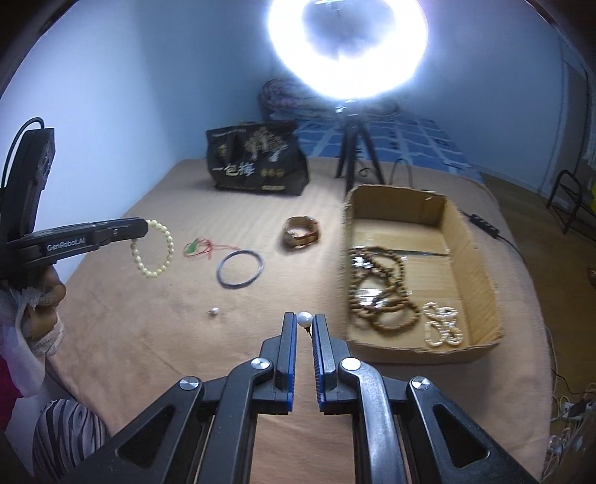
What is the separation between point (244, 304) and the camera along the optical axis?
0.286 metres

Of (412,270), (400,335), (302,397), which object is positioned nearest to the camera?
(302,397)

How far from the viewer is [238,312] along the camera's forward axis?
0.911ft

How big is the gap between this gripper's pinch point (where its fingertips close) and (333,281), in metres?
0.174

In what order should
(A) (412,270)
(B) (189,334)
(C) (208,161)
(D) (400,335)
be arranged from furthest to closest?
(C) (208,161) > (A) (412,270) > (B) (189,334) > (D) (400,335)

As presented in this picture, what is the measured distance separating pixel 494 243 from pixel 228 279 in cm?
46.9

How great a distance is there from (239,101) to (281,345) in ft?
3.828

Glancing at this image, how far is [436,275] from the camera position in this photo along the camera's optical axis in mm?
278

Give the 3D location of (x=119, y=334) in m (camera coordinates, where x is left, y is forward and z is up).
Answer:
(0.280, 0.260, -0.117)

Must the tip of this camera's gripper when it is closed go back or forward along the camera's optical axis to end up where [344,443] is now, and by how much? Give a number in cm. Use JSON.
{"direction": "forward", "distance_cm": 3.2}

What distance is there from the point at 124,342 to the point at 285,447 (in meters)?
0.267

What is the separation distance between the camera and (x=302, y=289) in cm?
29.4

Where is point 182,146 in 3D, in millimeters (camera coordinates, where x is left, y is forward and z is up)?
(429, 684, 410)

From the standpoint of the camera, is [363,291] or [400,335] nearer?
[400,335]

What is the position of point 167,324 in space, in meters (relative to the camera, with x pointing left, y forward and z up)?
(0.184, 0.270, -0.091)

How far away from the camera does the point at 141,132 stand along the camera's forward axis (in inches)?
19.79

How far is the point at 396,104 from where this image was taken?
2.816 feet

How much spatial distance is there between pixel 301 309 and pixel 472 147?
1.805m

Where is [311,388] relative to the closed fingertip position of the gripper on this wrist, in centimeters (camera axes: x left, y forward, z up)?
(-1.1, 7.7, -9.5)

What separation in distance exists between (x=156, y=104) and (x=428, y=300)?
34.47 inches

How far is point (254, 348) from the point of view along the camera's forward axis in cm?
24.2

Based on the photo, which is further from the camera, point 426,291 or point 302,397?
point 426,291

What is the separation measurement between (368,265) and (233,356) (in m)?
0.204

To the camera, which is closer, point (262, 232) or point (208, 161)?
point (262, 232)

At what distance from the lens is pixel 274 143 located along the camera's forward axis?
16.42 inches

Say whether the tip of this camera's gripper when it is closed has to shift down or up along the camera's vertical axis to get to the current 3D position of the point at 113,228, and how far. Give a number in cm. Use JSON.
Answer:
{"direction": "up", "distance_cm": 6.1}

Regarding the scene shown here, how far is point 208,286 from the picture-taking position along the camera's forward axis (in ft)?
1.022
